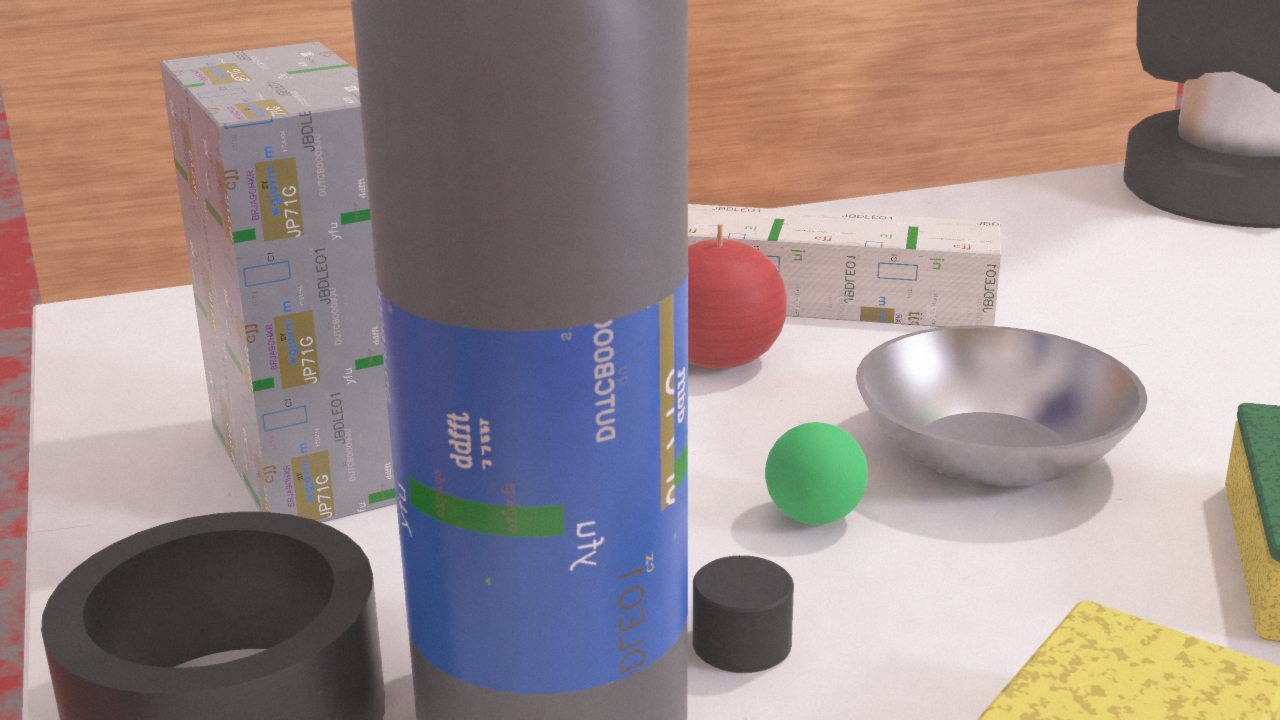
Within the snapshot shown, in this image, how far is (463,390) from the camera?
0.41 meters

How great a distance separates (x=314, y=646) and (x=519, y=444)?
0.325ft

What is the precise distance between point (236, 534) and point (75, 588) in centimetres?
5.4

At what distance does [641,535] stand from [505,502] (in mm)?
42

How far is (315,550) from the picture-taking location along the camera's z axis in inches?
20.05

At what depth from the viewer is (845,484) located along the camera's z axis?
1.933 ft

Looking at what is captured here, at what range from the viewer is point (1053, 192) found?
961 mm

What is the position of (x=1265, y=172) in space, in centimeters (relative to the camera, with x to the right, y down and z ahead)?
(35.5, -10.6, 88.5)

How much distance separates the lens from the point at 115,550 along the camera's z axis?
50.9 cm

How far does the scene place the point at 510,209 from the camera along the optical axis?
38.8 centimetres

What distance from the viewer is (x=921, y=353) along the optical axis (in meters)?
0.69

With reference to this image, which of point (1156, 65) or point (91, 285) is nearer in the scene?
point (1156, 65)

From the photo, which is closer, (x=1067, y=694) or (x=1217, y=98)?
(x=1067, y=694)

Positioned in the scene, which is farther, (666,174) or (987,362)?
(987,362)

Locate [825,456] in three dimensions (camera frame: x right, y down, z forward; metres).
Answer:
(0.070, 0.036, 0.588)

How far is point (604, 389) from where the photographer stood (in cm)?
41.5

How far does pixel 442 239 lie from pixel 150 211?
2.302 ft
